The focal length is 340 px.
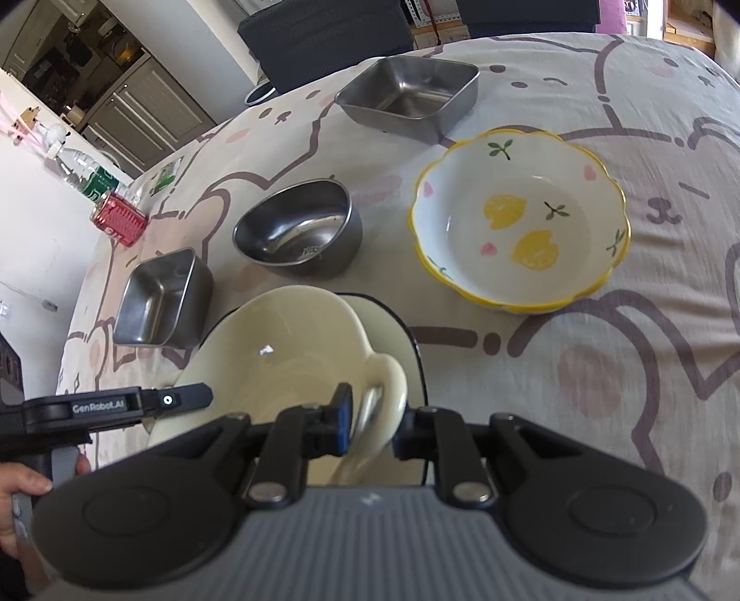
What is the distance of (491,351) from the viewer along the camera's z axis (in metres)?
0.217

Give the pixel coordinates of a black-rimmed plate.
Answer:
[413,342]

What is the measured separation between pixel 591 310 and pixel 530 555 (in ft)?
0.682

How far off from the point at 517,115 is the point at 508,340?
236mm

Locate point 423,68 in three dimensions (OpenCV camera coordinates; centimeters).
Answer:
(6.1, -27.8, 31.3)

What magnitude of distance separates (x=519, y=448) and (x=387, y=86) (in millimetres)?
411

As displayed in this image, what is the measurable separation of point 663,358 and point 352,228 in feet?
0.809

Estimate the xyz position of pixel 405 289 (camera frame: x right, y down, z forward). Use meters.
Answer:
(0.027, -0.018, 0.258)

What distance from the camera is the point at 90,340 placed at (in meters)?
0.436

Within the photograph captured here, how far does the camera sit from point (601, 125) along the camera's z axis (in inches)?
9.54

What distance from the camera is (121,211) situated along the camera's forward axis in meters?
0.435

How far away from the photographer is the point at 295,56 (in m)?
0.679

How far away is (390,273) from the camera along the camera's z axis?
0.879 ft

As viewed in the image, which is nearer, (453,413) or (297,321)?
(453,413)

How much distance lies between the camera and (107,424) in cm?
16.2

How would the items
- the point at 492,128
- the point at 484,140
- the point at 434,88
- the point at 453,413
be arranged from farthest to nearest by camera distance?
the point at 434,88 > the point at 492,128 > the point at 484,140 > the point at 453,413

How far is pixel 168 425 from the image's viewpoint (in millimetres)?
194

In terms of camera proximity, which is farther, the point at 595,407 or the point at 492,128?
the point at 492,128
